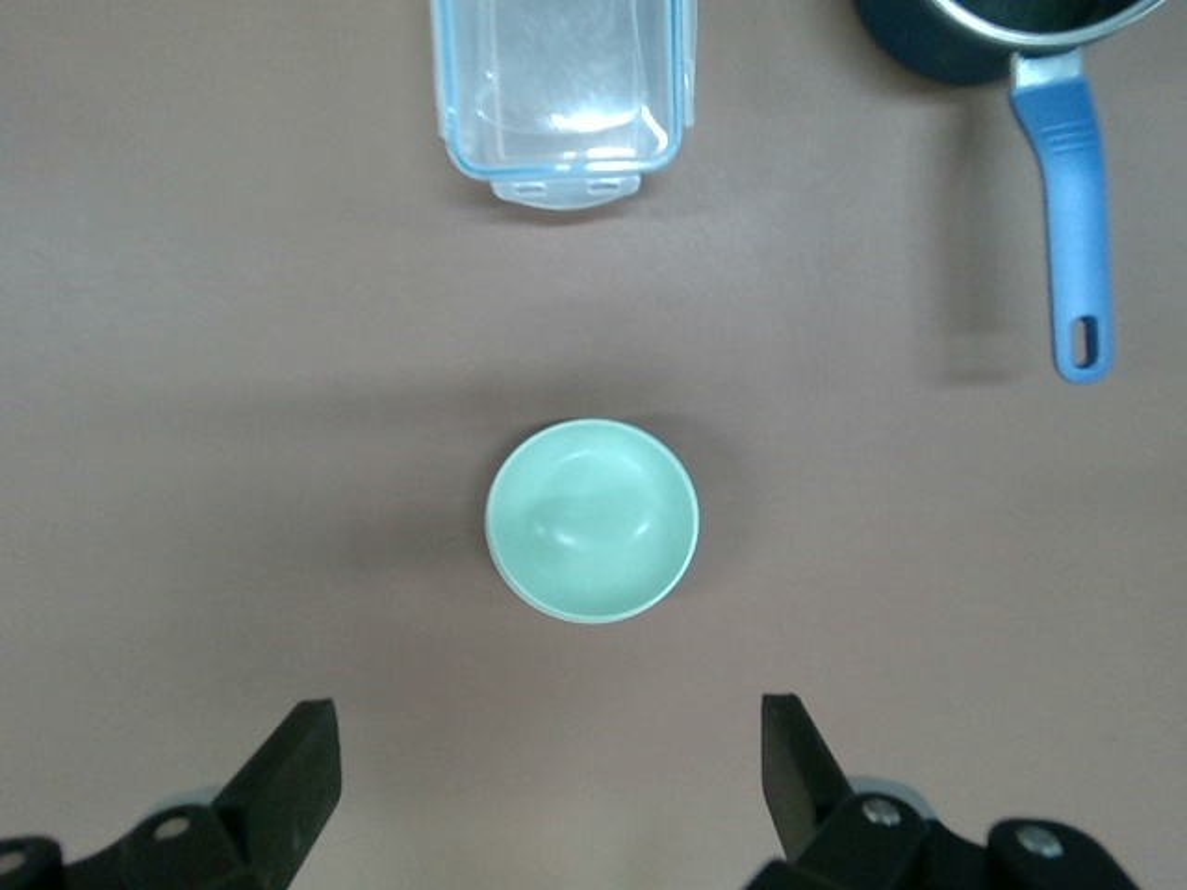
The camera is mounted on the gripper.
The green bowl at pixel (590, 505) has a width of 13.5 centimeters.
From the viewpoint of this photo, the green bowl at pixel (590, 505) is 49.6 centimeters away.
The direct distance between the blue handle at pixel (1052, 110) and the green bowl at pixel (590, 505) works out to 34.9 centimeters.
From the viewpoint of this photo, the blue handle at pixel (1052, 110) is 37.4 centimeters away.
